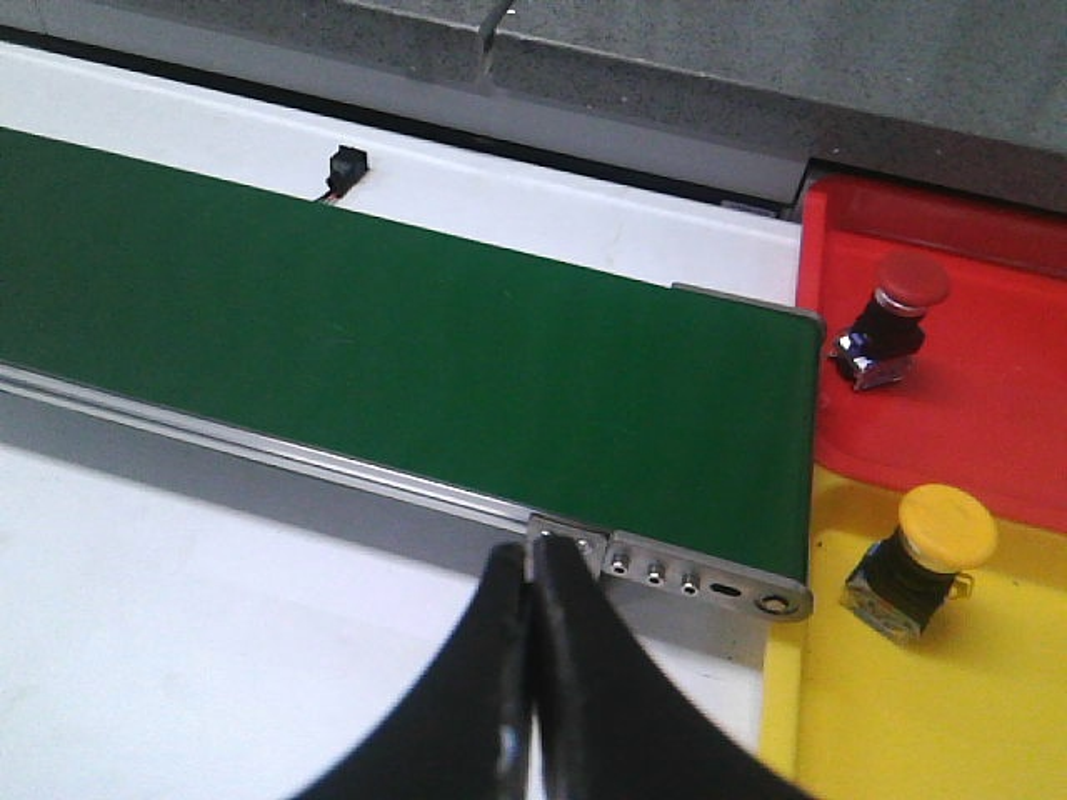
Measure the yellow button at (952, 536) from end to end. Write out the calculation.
Actual size: about 3.5 cm
Endpoints: (927, 486), (968, 568)
Size in pixels = sqrt((968 - 927)^2 + (568 - 486)^2) = 92 px
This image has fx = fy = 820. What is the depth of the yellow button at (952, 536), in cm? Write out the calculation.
Distance = focal length * actual size / size in pixels = 820 * 3.5 / 92 = 31.2 cm
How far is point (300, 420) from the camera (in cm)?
35.0
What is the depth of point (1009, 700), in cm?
36.3
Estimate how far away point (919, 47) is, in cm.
55.6
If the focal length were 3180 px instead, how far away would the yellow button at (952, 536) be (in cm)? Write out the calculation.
Distance = focal length * actual size / size in pixels = 3180 * 3.5 / 92 = 121.0 cm
